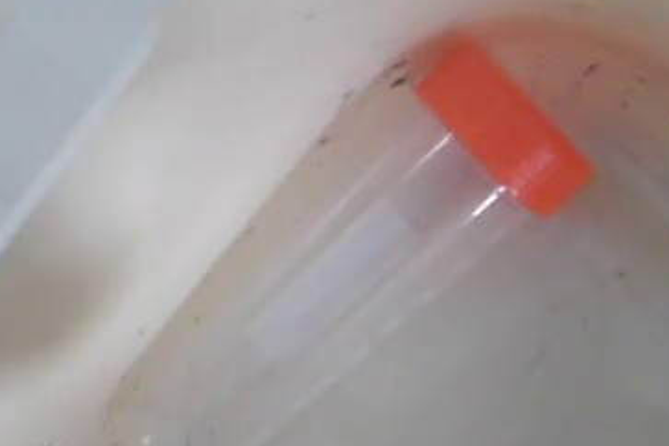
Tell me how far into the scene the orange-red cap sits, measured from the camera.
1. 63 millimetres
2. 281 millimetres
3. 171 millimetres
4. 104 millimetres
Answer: 3
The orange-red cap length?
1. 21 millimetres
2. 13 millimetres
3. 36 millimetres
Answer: 3
